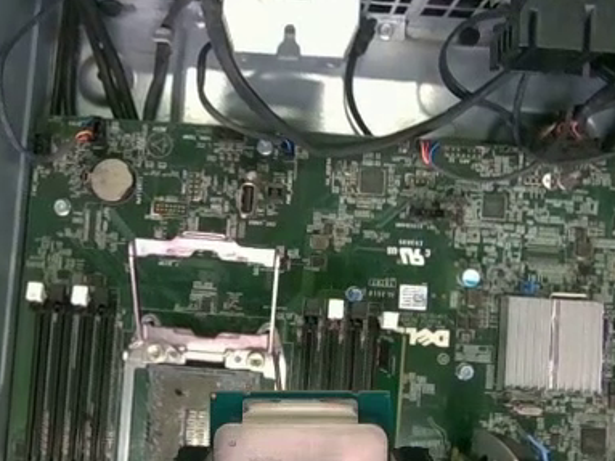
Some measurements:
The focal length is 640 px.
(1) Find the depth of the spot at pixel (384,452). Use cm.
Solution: 15.7 centimetres
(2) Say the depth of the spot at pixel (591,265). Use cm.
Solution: 30.8 centimetres
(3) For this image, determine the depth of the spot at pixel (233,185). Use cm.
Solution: 30.2 centimetres
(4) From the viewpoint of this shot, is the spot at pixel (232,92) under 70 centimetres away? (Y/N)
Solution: Y
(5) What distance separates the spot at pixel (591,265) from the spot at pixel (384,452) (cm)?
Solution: 19.4 centimetres
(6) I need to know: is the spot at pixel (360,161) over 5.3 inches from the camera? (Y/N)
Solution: Y
